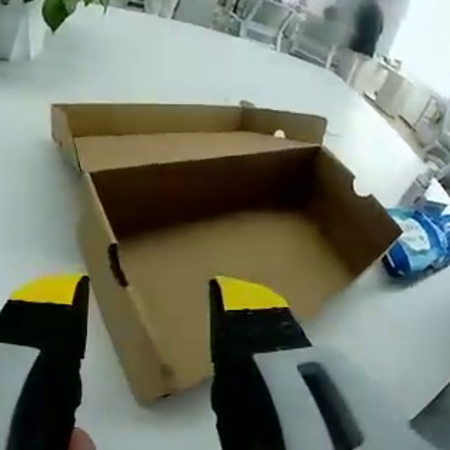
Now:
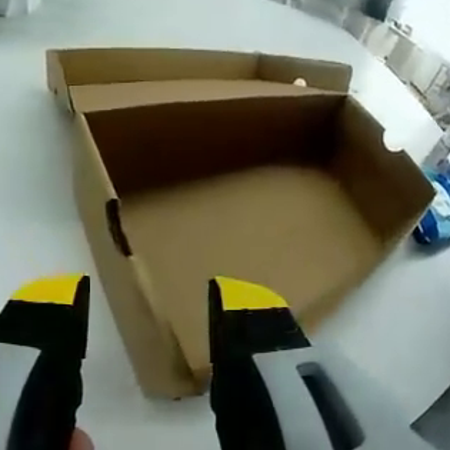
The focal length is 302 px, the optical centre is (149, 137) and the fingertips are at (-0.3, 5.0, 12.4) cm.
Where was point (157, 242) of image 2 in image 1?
[152, 278]
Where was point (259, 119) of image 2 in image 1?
[239, 171]
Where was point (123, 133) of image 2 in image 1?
[122, 185]
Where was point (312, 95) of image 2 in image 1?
[288, 148]
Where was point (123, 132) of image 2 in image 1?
[122, 184]
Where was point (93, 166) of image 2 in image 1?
[96, 217]
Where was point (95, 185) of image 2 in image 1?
[97, 232]
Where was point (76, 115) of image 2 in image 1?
[82, 173]
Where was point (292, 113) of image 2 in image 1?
[270, 164]
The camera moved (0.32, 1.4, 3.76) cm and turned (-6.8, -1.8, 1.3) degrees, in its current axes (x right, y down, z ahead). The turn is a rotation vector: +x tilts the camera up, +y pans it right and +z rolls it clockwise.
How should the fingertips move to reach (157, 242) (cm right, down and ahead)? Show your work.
Match in image 1: (152, 278)
Lens distortion: too large to triangulate
Estimated depth ≈ 21.6 cm
Right of the camera ≈ 0.7 cm
Down from the camera ≈ 7.8 cm
Offset = (right, down, depth) - fingertips = (0.7, 7.8, 21.6) - (-0.3, 5.0, 12.4) = (1.0, 2.8, 9.2) cm
Between the fingers? no
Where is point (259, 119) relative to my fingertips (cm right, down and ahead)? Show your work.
Match in image 1: (239, 171)
Lens distortion: too large to triangulate
Estimated depth ≈ 25.3 cm
Right of the camera ≈ 9.7 cm
Down from the camera ≈ -1.6 cm
Offset = (right, down, depth) - fingertips = (9.7, -1.6, 25.3) - (-0.3, 5.0, 12.4) = (10.0, -6.6, 12.9) cm
Between the fingers? no
